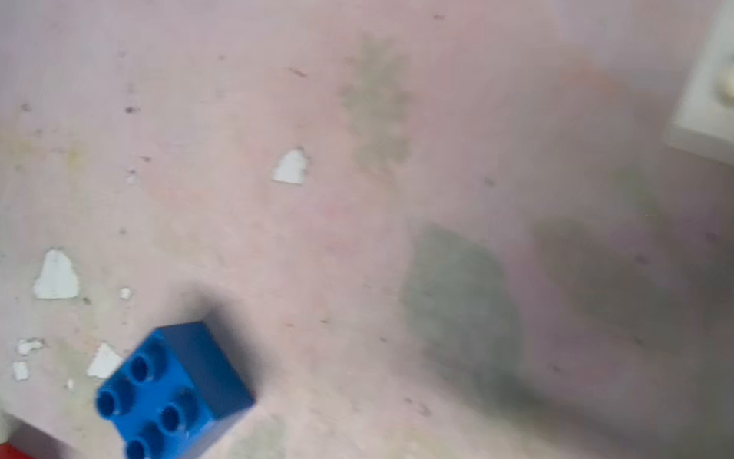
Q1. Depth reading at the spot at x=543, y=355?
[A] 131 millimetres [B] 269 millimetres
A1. [A] 131 millimetres

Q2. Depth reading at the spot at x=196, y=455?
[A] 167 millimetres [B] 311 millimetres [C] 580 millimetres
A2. [A] 167 millimetres

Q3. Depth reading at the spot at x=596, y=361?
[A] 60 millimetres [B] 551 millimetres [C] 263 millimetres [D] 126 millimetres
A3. [D] 126 millimetres

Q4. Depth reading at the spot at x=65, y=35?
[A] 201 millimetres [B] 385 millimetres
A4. [A] 201 millimetres

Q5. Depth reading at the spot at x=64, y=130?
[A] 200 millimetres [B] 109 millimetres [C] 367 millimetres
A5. [A] 200 millimetres

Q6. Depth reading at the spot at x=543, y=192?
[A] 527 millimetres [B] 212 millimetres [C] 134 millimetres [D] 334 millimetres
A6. [C] 134 millimetres

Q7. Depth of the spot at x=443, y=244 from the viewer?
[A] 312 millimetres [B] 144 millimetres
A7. [B] 144 millimetres

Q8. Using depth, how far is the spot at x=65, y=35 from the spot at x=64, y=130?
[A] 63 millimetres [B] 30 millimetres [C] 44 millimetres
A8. [B] 30 millimetres

